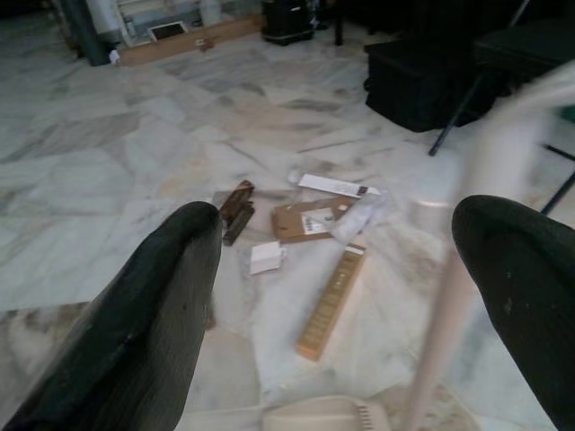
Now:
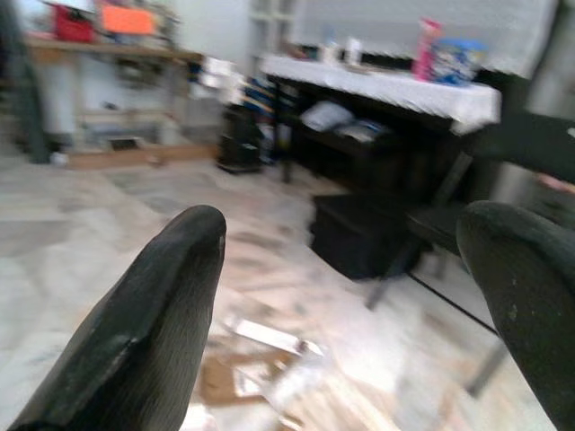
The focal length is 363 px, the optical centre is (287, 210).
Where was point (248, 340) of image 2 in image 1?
[311, 191]
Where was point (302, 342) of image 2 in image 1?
[362, 187]
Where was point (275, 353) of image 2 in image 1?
[337, 198]
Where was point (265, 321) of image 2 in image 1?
[326, 174]
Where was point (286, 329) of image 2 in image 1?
[346, 179]
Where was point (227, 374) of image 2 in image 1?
[295, 219]
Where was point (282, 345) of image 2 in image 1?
[343, 191]
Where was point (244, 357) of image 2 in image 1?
[309, 204]
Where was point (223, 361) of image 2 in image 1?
[290, 209]
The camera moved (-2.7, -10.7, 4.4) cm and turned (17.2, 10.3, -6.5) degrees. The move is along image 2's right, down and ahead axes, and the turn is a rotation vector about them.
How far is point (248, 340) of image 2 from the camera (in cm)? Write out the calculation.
In image 1: (311, 191)
Lens distortion: small
With the camera's turn undone = (311, 191) rotated by (-17.2, -10.3, 6.5) degrees = (241, 301)
Disparity in y = 301 − 340 = -39 px
Pixels from centre = 301 − 210 = 91 px
Depth = (focal length × move down − pixels from centre × move ahead) ÷ disparity = (363 × (-10.7) − 91 × 4.4) ÷ (-39) = (-3884.1 − 400.4) ÷ (-39) = -4284.5 ÷ (-39) = 109.9 cm
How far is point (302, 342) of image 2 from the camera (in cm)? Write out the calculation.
In image 1: (362, 187)
Lens distortion: small
With the camera's turn undone = (362, 187) rotated by (-17.2, -10.3, 6.5) degrees = (292, 302)
Disparity in y = 302 − 342 = -40 px
Pixels from centre = 302 − 210 = 92 px
Depth = (focal length × move down − pixels from centre × move ahead) ÷ disparity = (363 × (-10.7) − 92 × 4.4) ÷ (-40) = (-3884.1 − 404.8) ÷ (-40) = -4288.9 ÷ (-40) = 107.2 cm
